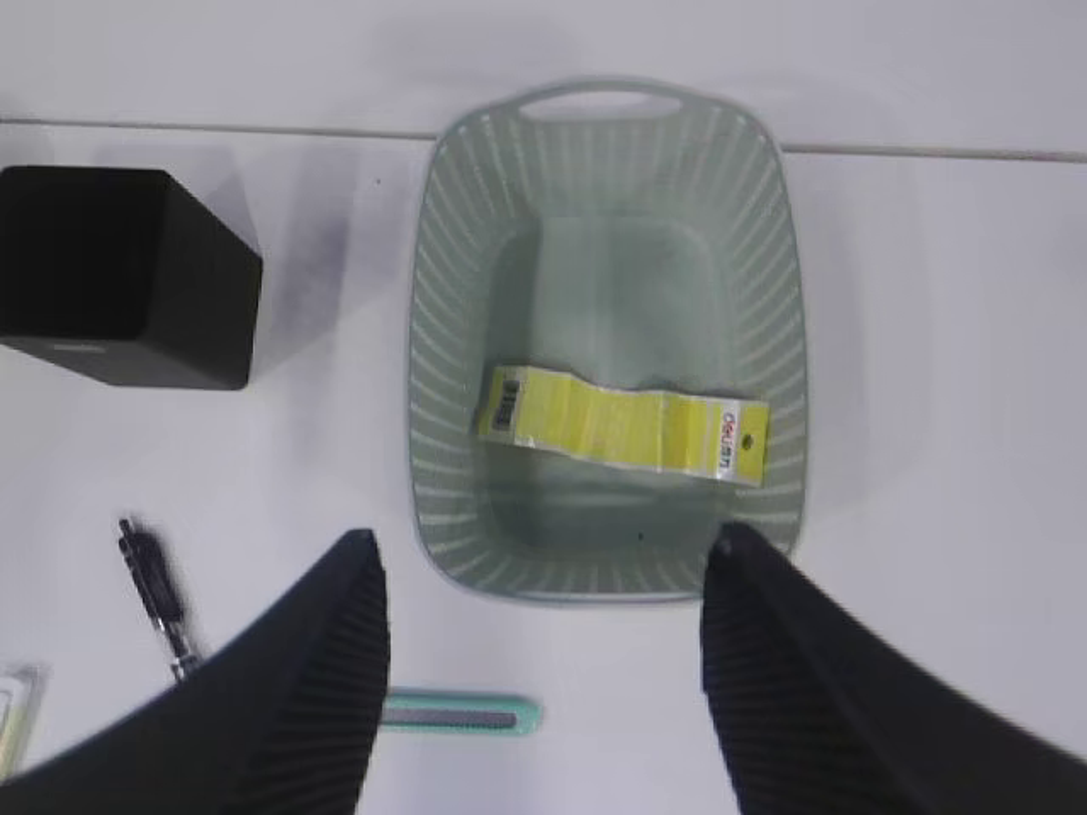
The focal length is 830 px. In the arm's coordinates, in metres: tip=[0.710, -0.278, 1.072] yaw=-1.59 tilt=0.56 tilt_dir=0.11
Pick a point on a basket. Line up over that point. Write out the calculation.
Basket: at (608, 245)
Going straight down, the gripper lands at: (574, 504)
Offset right in the picture ~ 0.019 m
Offset up in the picture ~ 0.131 m
Picture right, in the arm's axes = (cos(yaw), sin(yaw)) = (cos(-1.59), sin(-1.59)) = (-0.019, -1.000)
Picture up, in the arm's axes = (-sin(yaw), cos(yaw)) = (1.000, -0.019)
Move = offset right * picture right + offset up * picture up = 0.019 * (-0.019, -1.000) + 0.131 * (1.000, -0.019) = (0.131, -0.021) m
Goal = tip + move = (0.710, -0.278) + (0.131, -0.021) = (0.841, -0.299) m
Distance to move = sqrt(0.131**2 + (-0.021)**2) = 0.133 m
Already lined up (within 0.02 m)? 0.133 >= 0.02, so no
